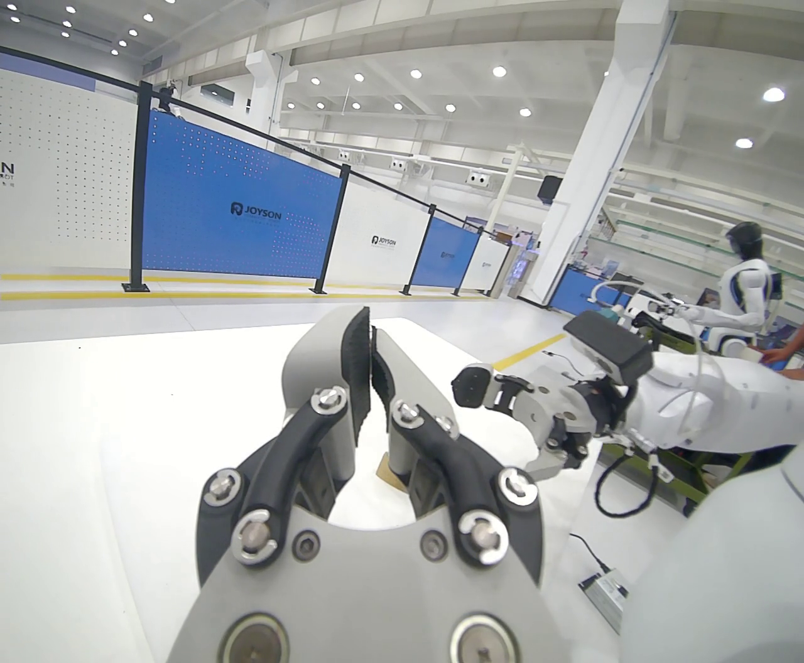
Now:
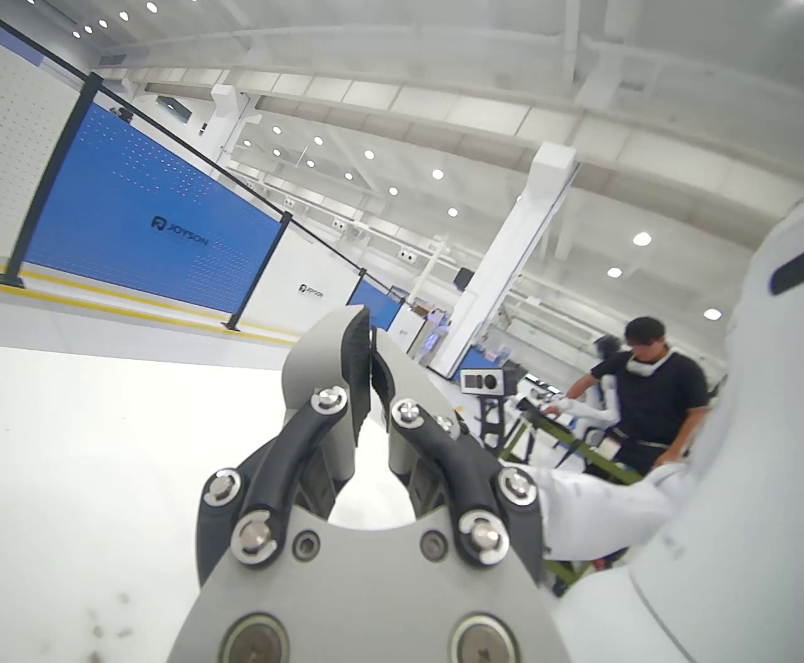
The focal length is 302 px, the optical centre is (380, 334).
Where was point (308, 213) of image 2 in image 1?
[364, 161]
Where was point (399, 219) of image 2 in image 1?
[462, 139]
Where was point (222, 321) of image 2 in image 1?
[310, 287]
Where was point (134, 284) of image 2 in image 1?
[231, 269]
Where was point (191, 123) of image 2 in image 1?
[236, 103]
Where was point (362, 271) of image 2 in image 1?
[431, 208]
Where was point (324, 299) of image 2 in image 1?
[397, 246]
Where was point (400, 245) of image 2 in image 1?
[468, 169]
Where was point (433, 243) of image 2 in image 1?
[506, 156]
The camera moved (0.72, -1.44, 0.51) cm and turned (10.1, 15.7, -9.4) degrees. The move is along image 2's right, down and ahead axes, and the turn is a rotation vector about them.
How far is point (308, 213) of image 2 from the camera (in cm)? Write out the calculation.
In image 1: (364, 161)
Lens distortion: small
Corrected for the turn = (364, 161) rotated by (-10.1, -15.7, 9.4) degrees = (307, 214)
Parallax in x = 307 - 308 = -1 px, too small to triangulate
Estimated depth ≈ 689.6 cm
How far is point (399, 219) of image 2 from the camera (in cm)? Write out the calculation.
In image 1: (462, 139)
Lens distortion: small
Corrected for the turn = (462, 139) rotated by (-10.1, -15.7, 9.4) degrees = (397, 221)
Parallax in x = 397 - 399 = -2 px, too small to triangulate
Estimated depth ≈ 656.6 cm
